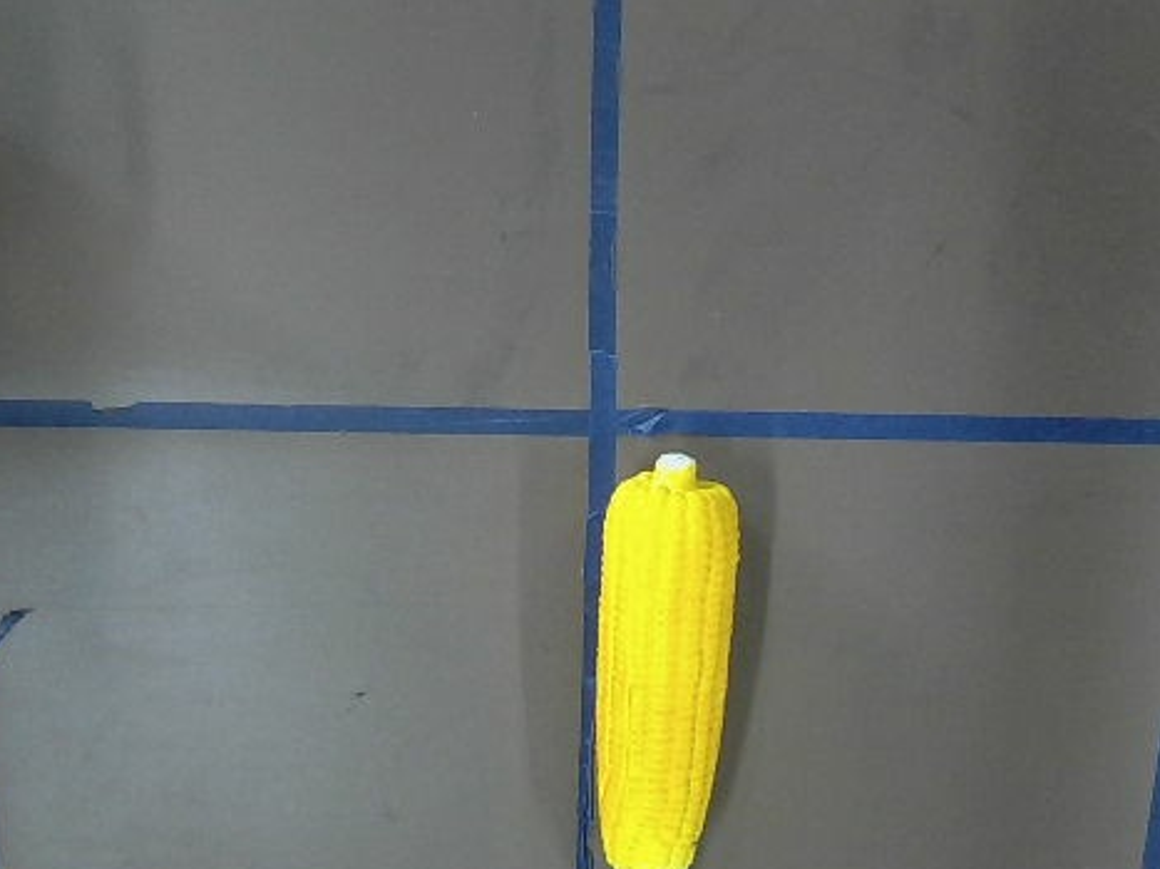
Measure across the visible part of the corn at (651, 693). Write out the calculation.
Actual span ≈ 4.6 cm
Opposite edges: (596, 690), (723, 698)
Apparent span = √((723 − 596)² + (698 − 690)²) = 127 px
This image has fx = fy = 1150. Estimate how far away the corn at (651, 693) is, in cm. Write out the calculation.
Depth = focal length × actual span / apparent span = 1150 × 4.6 / 127 = 41.7 cm
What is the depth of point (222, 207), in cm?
41.6
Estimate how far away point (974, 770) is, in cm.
47.2
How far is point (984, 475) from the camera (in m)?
0.446
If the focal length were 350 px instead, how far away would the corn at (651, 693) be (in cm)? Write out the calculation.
Depth = focal length × actual span / apparent span = 350 × 4.6 / 127 = 12.7 cm
